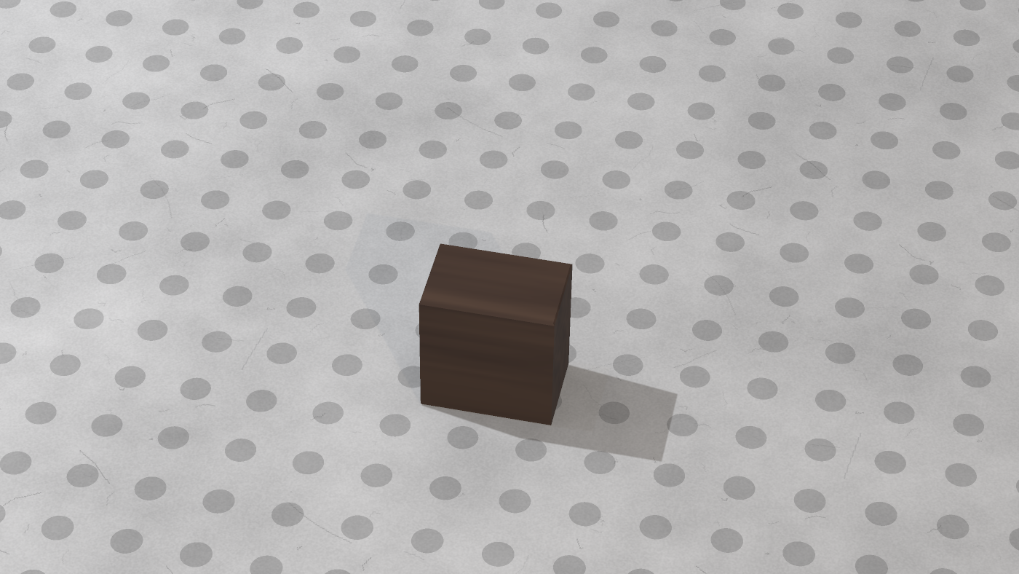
From the lens, the point at x=303, y=261 is about 34.4 inches away.
The direct distance between the point at x=457, y=360 and the block located at x=495, y=333 works out to 0.7 inches.
The block located at x=495, y=333 appears at a camera distance of 31.4 inches.
The point at x=107, y=162 appears at a camera distance of 35.8 inches.
The distance between the lens and the point at x=859, y=71 is 37.4 inches.
Out of the point at x=457, y=360 and the point at x=854, y=84, the one further from the camera is the point at x=854, y=84.
Looking through the camera, the point at x=933, y=209 is about 35.3 inches away.
The camera's distance to the point at x=621, y=529 comes out to 31.1 inches.
